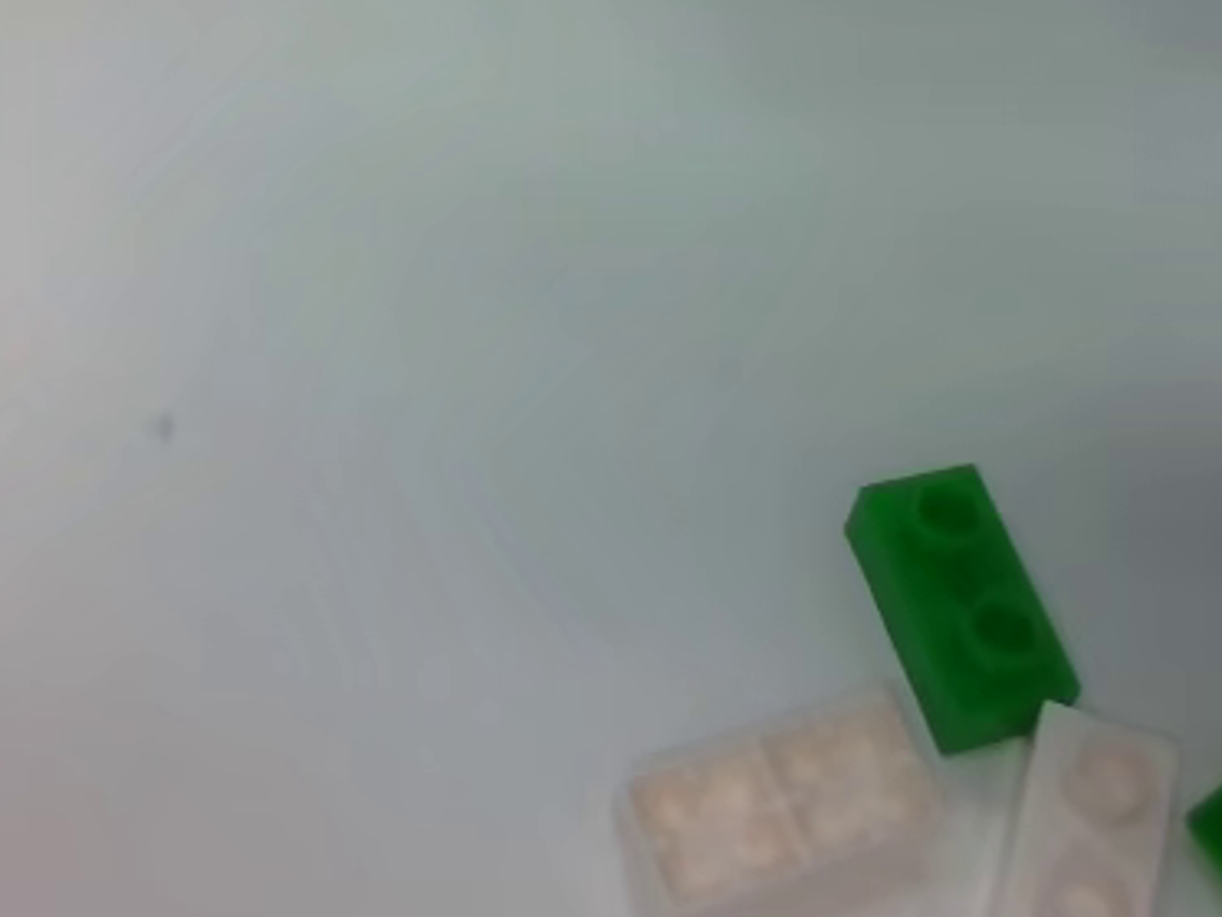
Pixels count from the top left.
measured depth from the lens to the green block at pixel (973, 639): 22.6cm.
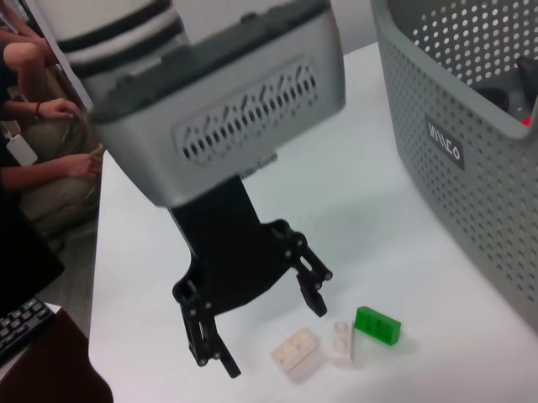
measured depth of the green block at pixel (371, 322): 36.9cm.
